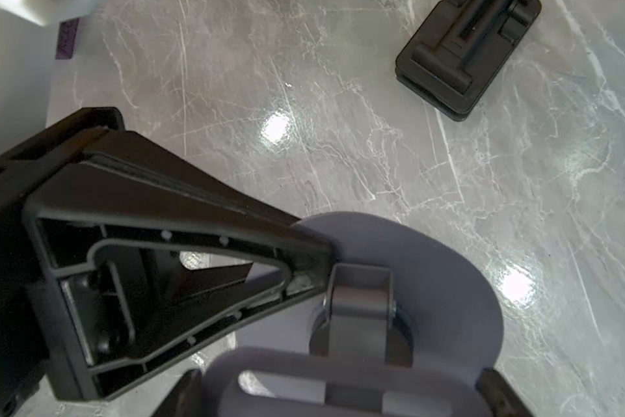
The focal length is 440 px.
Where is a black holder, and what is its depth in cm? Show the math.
Position in the image: (451, 60)
Edge pixels: (431, 11), (504, 61)
Size in the image = √((504 − 431)² + (61 − 11)²) = 88 px
True size ≈ 6.8 cm
Depth = focal length × true size / size in the image = 440 × 6.8 / 88 = 34.0 cm
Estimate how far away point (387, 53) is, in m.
0.374
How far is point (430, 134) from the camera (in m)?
0.355
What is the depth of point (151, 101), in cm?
40.0
